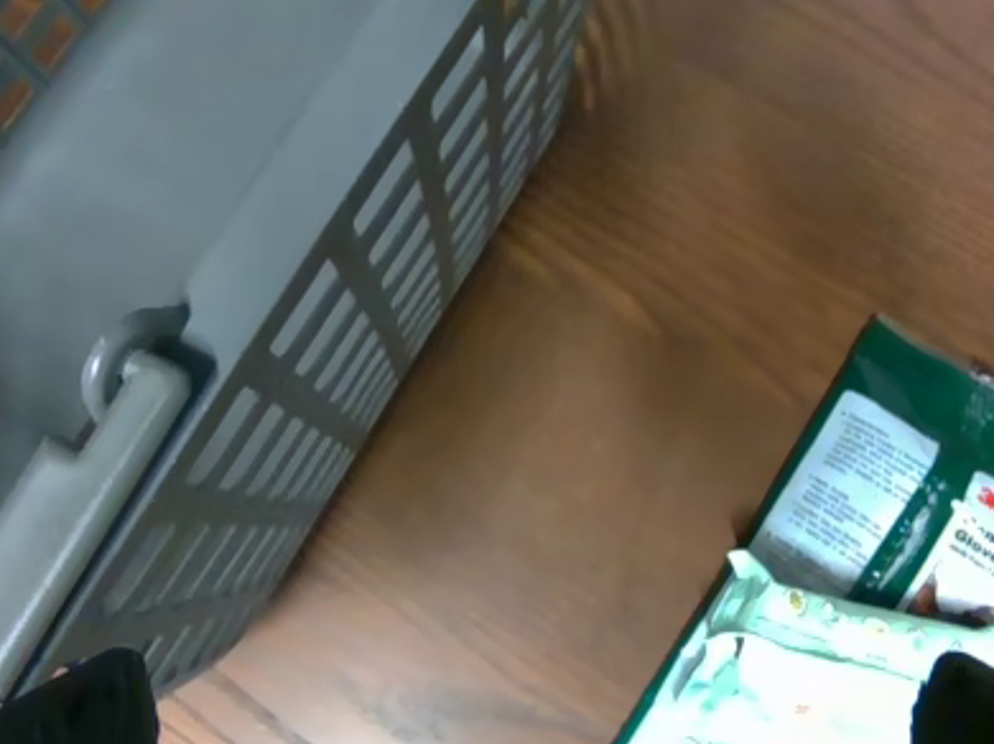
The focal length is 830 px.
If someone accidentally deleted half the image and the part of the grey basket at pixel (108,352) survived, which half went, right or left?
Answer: right
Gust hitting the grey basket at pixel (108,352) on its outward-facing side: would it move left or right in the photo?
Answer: right
